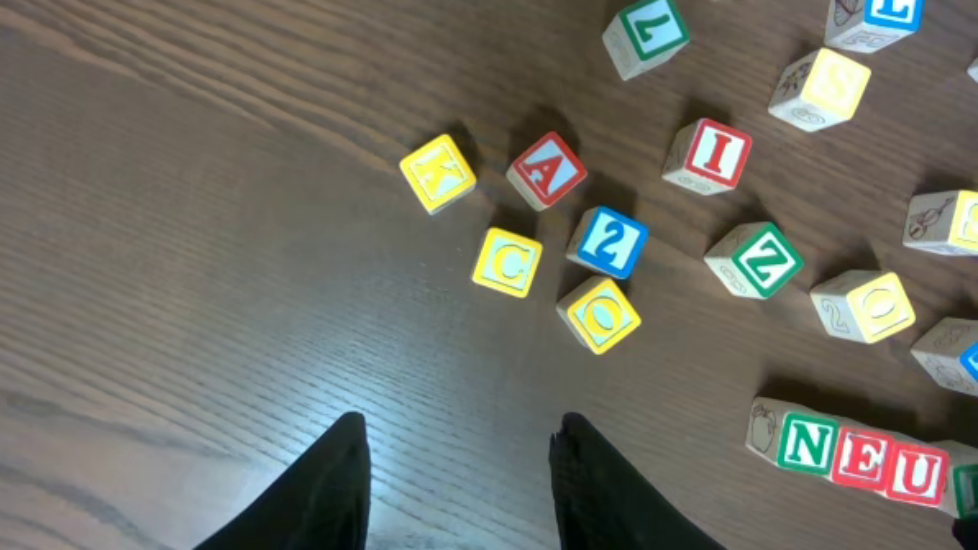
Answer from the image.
Question: In terms of the image's left and right, which way does the green-faced cube located at (644, 38) go to reach the yellow block located at (437, 169)?
Answer: left

Question: Seen in this image, does the blue-framed block located at (877, 13) lie left or right of the gripper?
Answer: right

Question: Advancing 10 cm: do the gripper fingertips pass the green-faced cube located at (644, 38)?
Answer: no

